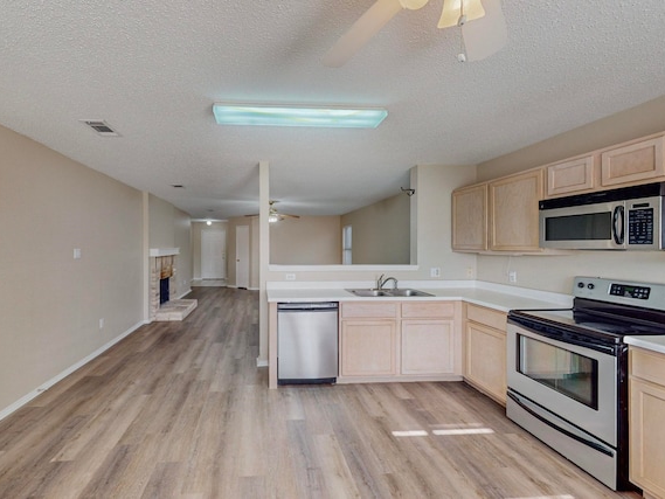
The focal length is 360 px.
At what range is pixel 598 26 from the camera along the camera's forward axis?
1.64 metres

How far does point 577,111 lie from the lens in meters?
2.62

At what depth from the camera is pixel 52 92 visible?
2.27 metres

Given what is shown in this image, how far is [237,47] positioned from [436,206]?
9.83ft

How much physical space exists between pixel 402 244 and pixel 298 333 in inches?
130

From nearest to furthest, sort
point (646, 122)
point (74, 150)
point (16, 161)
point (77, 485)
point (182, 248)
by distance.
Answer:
1. point (77, 485)
2. point (646, 122)
3. point (16, 161)
4. point (74, 150)
5. point (182, 248)

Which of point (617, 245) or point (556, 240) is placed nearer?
point (617, 245)

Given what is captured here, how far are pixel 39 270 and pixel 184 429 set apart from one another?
82.1 inches

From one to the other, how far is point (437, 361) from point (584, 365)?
1.53 meters

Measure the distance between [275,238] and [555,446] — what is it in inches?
372

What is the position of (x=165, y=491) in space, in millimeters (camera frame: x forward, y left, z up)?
(2011, 924, -1337)

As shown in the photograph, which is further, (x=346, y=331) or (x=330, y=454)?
(x=346, y=331)

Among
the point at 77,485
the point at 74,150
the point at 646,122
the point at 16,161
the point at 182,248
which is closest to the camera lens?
the point at 77,485

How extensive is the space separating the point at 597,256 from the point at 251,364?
11.4 ft

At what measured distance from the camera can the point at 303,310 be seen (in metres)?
3.46

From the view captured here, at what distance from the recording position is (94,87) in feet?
7.20

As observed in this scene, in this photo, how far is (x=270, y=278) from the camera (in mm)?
4036

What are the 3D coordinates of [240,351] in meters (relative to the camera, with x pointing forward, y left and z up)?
(4.70, 1.19, -1.31)

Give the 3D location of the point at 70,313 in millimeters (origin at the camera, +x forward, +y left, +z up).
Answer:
(3922, 2820, -693)

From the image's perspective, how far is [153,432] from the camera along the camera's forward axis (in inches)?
104

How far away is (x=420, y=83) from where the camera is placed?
2.20 meters

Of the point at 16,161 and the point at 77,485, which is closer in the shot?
the point at 77,485

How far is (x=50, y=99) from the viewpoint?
7.81ft
